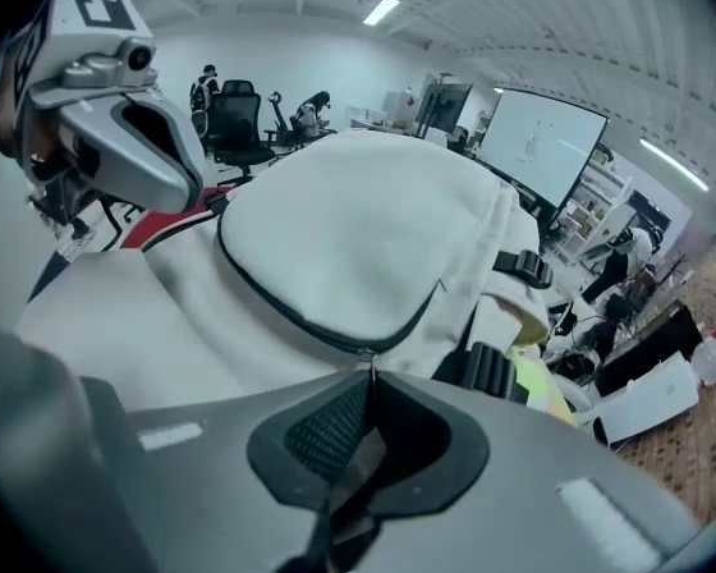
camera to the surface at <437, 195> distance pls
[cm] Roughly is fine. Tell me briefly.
The depth is 17 centimeters.
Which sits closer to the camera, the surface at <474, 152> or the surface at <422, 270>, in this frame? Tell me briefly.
The surface at <422, 270> is closer to the camera.
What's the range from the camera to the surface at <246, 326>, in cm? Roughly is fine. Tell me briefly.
Its depth is about 14 centimeters.
